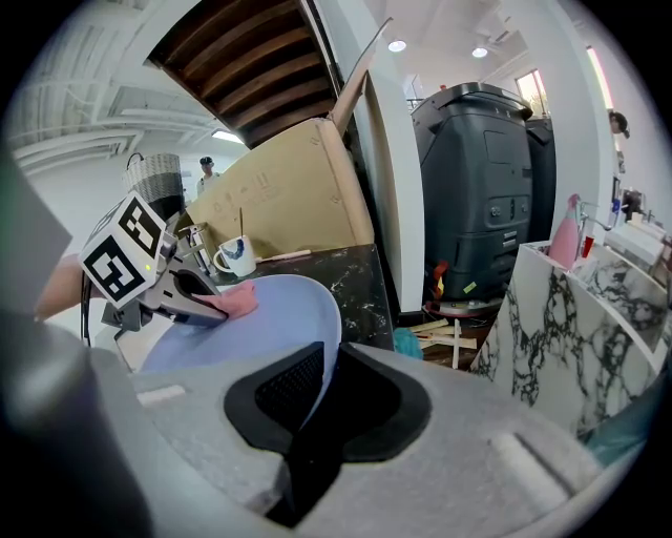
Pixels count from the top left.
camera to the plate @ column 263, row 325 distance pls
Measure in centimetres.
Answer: Approximately 18.3 cm.
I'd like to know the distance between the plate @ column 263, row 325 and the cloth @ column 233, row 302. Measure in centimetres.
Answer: About 6.5 cm.
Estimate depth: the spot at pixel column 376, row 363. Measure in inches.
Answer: Roughly 3.1 in from the viewpoint.
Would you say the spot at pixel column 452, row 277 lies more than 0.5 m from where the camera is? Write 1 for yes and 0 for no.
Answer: 1
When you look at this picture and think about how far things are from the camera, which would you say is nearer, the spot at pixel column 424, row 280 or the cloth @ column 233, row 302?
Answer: The cloth @ column 233, row 302 sits closer.
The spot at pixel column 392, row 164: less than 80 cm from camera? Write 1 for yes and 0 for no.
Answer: 1
